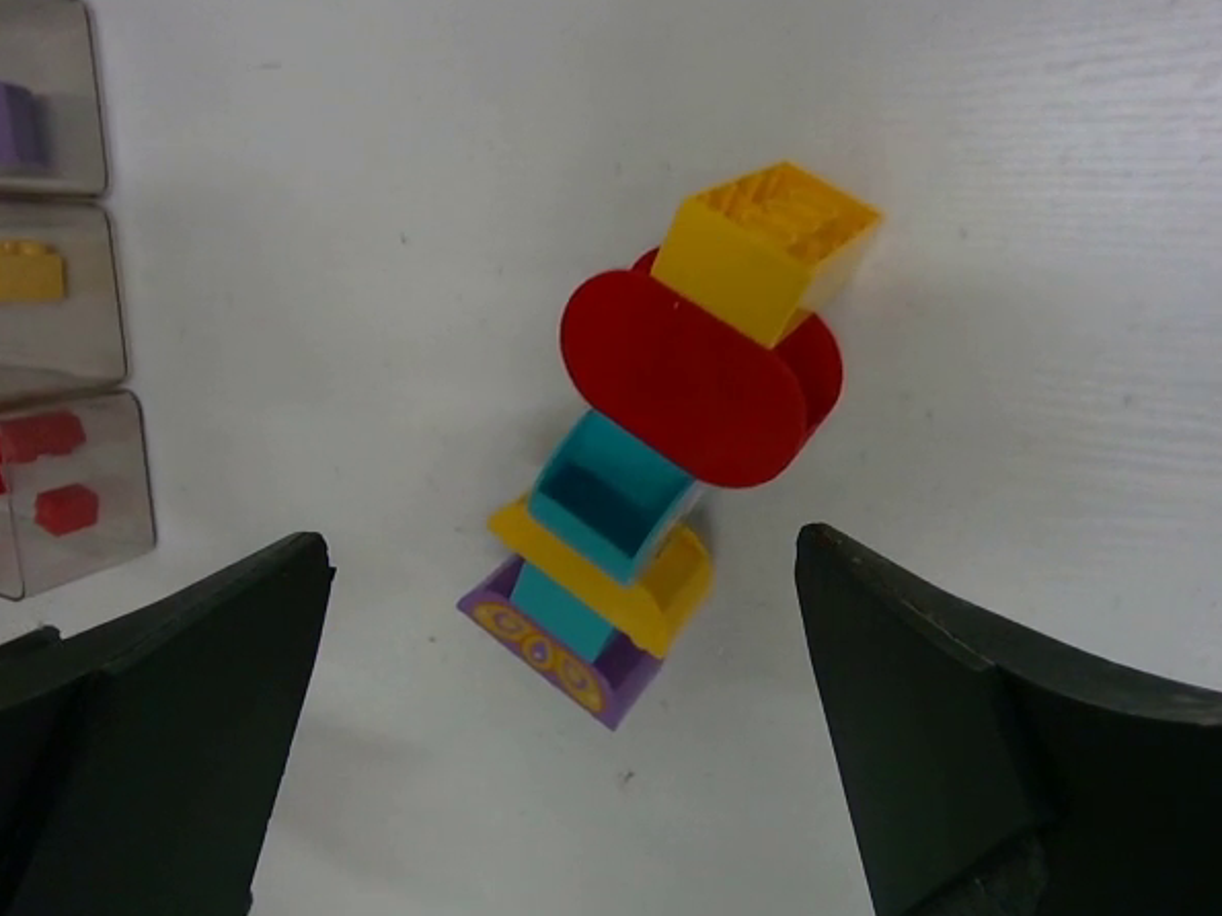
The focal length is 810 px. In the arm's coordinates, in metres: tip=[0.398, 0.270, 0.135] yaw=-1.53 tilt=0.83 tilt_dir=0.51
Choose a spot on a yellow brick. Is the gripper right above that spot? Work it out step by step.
Yellow brick: pixel (760, 247)
Spot straight below the gripper: (665, 487)
Offset right in the image ≈ 0.026 m
Offset up in the image ≈ 0.054 m
Image right, in the arm's axes = (cos(yaw), sin(yaw)) = (cos(-1.53), sin(-1.53)) = (0.041, -0.999)
Image up, in the arm's axes = (-sin(yaw), cos(yaw)) = (0.999, 0.041)
Move = offset right × image right + offset up × image up = 0.026 × (0.041, -0.999) + 0.054 × (0.999, 0.041) = (0.055, -0.024) m
Target = tip + move = (0.398, 0.270) + (0.055, -0.024) = (0.453, 0.246) m
Length of the move = √(0.055² + (-0.024)²) = 0.060 m
Lined up (within 0.02 m)? 0.060 ≥ 0.02, so no
